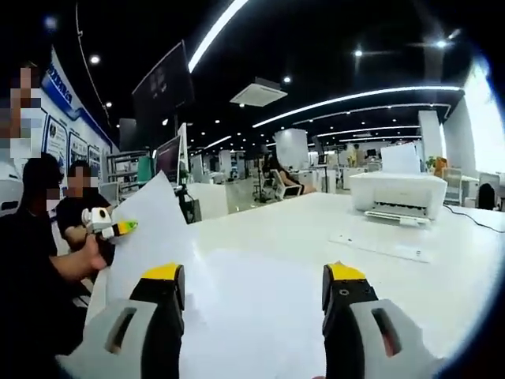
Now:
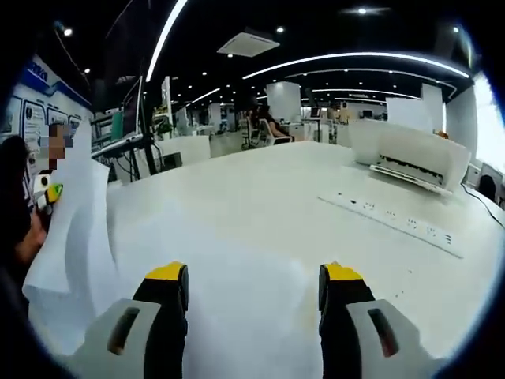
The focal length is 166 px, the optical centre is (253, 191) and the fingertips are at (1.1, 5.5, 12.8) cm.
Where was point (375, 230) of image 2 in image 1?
[371, 258]
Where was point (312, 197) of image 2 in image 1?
[318, 239]
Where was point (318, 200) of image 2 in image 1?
[323, 241]
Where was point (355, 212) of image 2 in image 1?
[353, 246]
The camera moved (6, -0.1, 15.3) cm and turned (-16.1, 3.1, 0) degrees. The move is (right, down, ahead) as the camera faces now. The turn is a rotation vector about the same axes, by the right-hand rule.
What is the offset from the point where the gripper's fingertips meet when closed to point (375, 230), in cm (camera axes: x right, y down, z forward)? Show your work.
Match in image 1: (371, 258)
Lens distortion: too large to triangulate
Depth ≈ 17.3 cm
Right of the camera ≈ 16.3 cm
Down from the camera ≈ 5.2 cm
Offset = (right, down, depth) − fingertips = (16.3, 5.2, 17.3) − (1.1, 5.5, 12.8) = (15.2, -0.3, 4.5) cm
If I closed now, would that point be between the fingertips? no
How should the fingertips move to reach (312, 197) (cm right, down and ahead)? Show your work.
Match in image 1: (318, 239)
Lens distortion: small
Corrected for the turn = (318, 239) rotated by (16.1, -3.1, 0) degrees = (306, 191)
Disparity in x = 306 − 312 = -6 px, too small to triangulate
Depth ≈ 27.5 cm
Right of the camera ≈ 10.4 cm
Down from the camera ≈ 1.1 cm
Offset = (right, down, depth) − fingertips = (10.4, 1.1, 27.5) − (1.1, 5.5, 12.8) = (9.3, -4.4, 14.7) cm
If I closed now, would that point be between the fingertips? no
